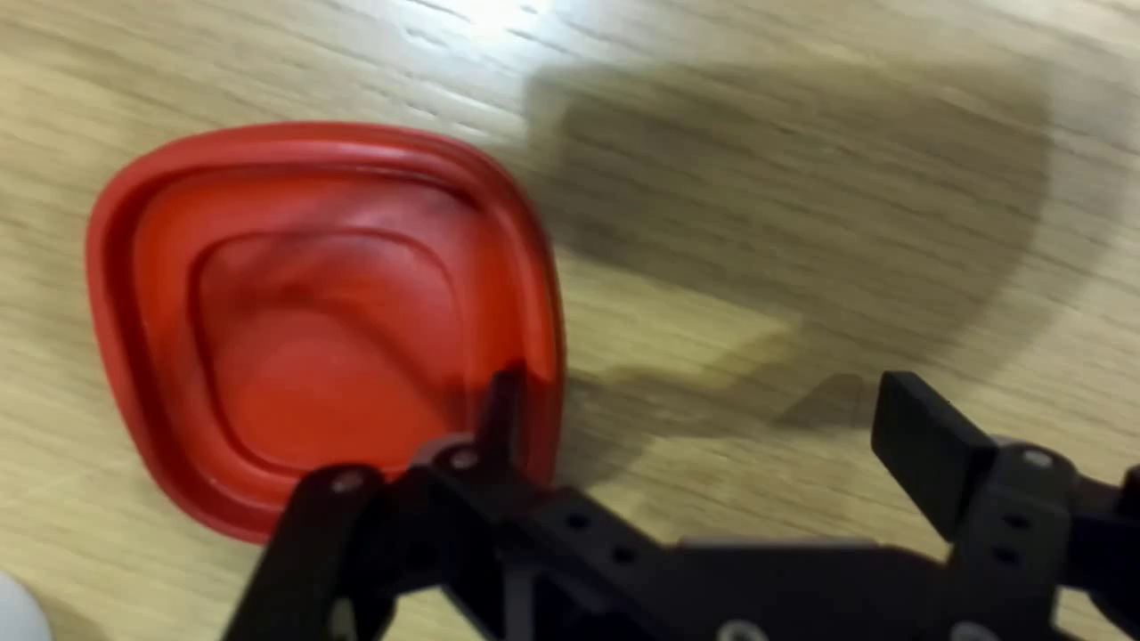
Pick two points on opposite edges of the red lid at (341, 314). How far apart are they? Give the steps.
True size ~ 11.5 cm
Opposite edges: (105, 364), (553, 270)
Size in the image = sqrt((553 - 105)**2 + (364 - 270)**2) = 458 px
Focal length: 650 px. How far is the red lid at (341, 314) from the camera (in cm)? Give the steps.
Distance = focal length * true size / size in the image = 650 * 11.5 / 458 = 16.3 cm
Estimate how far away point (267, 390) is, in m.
0.17
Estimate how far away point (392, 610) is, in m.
0.12
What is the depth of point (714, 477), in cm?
18.2
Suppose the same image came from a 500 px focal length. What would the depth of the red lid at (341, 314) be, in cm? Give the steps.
Distance = focal length * true size / size in the image = 500 * 11.5 / 458 = 12.6 cm
